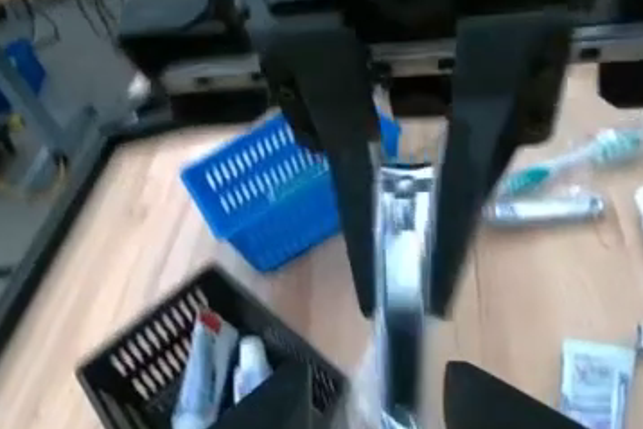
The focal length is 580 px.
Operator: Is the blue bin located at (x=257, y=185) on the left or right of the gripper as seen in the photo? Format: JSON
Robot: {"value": "left"}
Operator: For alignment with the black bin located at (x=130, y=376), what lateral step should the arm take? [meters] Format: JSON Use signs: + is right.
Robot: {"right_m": -0.139}
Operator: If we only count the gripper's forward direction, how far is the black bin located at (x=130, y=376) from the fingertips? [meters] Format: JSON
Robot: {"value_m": 0.237}
